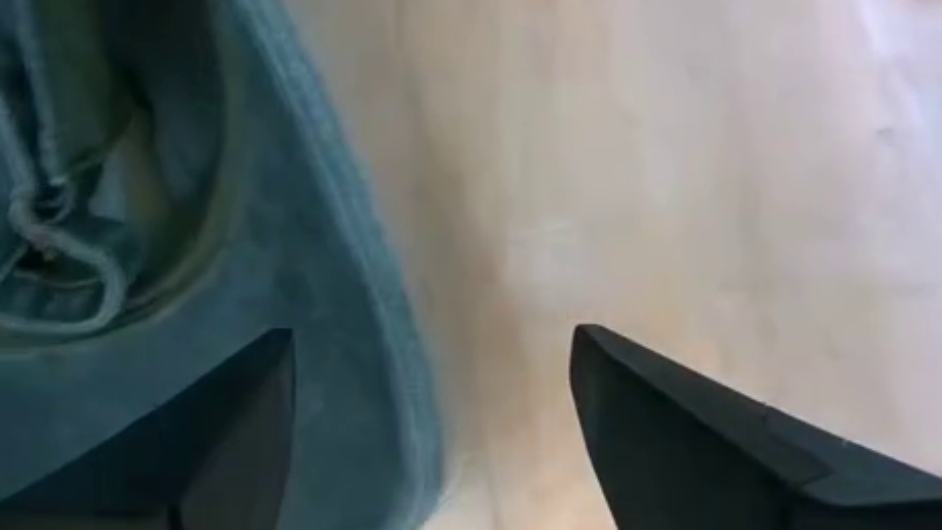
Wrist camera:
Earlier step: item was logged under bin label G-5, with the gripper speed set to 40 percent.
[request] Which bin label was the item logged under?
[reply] G-5
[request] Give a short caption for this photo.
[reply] Gripper over the edge of blue-green fabric
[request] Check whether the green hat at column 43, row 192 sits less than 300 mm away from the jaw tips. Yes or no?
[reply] Yes.
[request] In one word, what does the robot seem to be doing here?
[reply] Grasping
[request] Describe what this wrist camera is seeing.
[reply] A blue-green piece of fabric with a thick stitched edge and a cord or strap lies on a pale, wood-like surface. The two dark jaws of a gripper reach in from the bottom of the view, and the picture is rather blurry.
